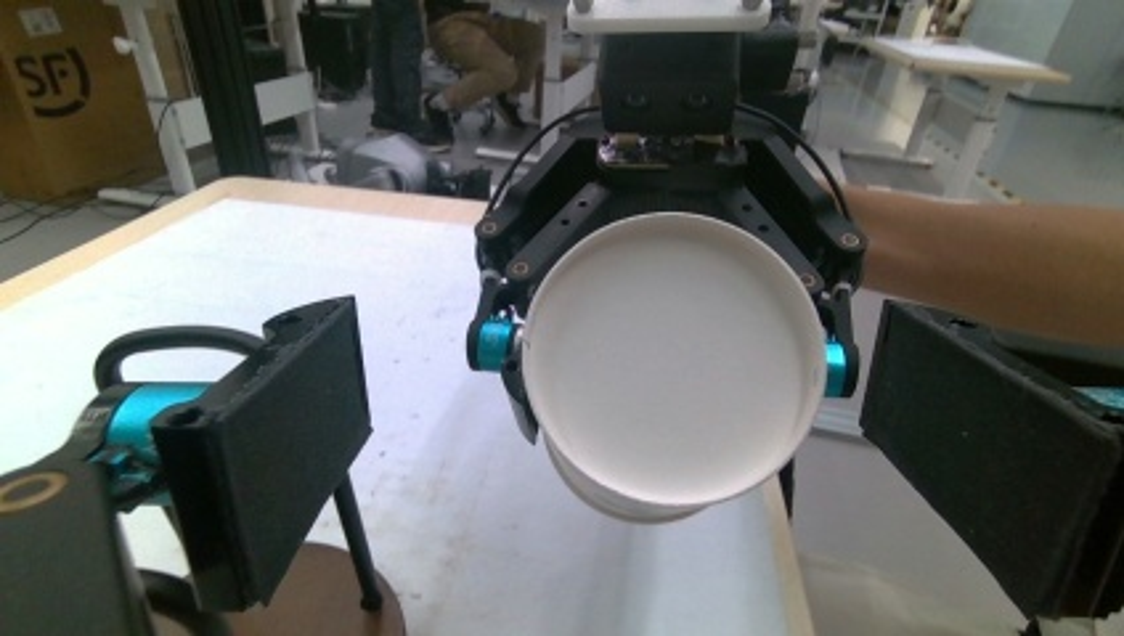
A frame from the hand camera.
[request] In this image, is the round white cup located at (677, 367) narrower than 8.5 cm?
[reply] Yes
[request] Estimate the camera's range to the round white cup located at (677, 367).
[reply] 4.9 in
